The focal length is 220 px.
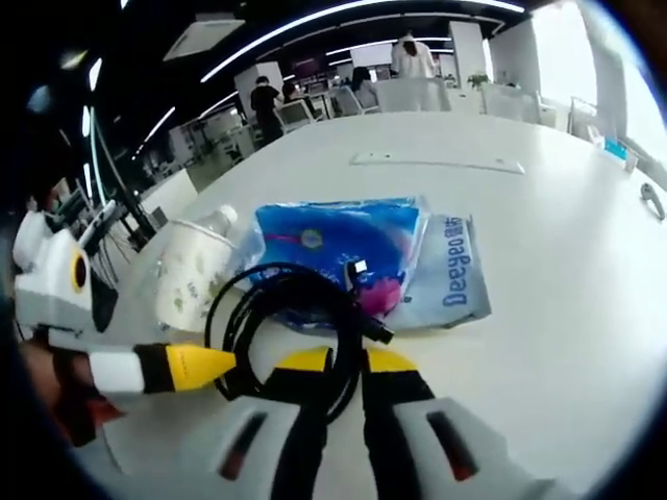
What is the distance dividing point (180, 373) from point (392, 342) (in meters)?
0.129

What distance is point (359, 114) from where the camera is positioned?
217.8cm

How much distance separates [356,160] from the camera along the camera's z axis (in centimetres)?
36.1

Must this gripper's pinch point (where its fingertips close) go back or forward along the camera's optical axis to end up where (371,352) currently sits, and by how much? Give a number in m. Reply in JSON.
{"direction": "back", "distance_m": 0.022}

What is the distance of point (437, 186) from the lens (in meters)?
0.249

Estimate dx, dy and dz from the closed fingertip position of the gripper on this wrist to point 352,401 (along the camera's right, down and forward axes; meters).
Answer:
(-0.006, 0.026, -0.028)

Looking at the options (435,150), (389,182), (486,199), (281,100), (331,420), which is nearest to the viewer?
(331,420)

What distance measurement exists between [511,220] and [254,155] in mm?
735

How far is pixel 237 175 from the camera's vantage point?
1.689 ft

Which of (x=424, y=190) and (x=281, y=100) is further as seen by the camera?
(x=281, y=100)

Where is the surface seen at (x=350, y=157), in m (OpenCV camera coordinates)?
(0.015, -0.180, 0.386)

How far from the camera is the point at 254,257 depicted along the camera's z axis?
0.599 feet

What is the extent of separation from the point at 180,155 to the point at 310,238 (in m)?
5.763

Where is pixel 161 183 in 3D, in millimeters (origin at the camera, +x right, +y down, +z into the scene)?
(-1659, -629, 1400)

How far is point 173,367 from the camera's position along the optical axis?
80mm

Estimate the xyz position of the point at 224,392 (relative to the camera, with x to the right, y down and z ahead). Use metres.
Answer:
(-0.078, 0.092, 0.106)

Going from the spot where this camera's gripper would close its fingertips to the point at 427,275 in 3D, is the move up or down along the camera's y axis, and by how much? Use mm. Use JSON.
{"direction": "up", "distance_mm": 40}

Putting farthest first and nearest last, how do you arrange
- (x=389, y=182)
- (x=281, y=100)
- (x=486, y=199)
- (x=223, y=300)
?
(x=281, y=100) → (x=389, y=182) → (x=486, y=199) → (x=223, y=300)

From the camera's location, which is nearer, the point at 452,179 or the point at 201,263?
the point at 201,263

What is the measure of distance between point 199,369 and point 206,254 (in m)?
0.087

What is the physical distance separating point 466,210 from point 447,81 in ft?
17.273

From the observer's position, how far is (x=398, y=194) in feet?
0.831

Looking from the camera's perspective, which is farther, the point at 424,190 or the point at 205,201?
the point at 205,201

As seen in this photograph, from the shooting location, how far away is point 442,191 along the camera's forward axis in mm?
239

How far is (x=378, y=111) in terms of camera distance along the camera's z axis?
2.109 meters

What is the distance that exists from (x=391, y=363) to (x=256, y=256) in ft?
0.468

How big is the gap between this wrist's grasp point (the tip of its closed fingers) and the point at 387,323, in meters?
0.020
